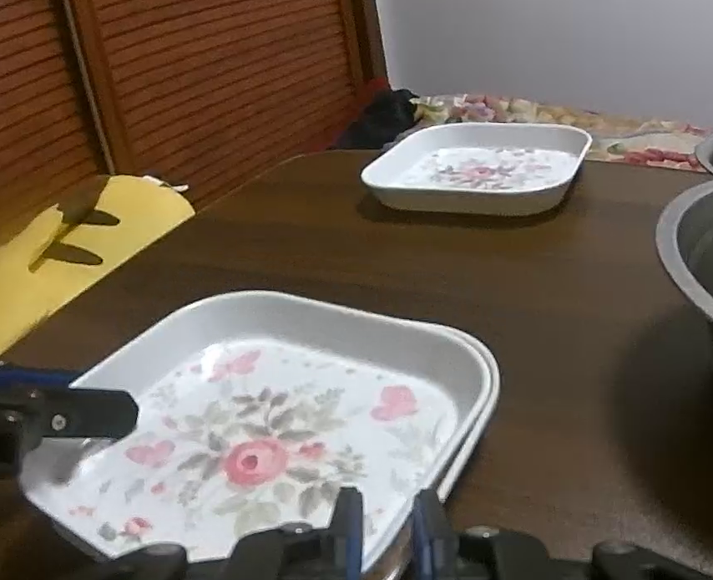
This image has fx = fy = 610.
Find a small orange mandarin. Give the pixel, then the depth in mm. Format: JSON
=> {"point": null, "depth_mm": null}
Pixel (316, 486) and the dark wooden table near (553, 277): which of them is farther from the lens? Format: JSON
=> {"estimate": "dark wooden table near (553, 277)"}
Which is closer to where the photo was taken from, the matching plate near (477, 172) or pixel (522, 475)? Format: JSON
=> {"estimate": "pixel (522, 475)"}
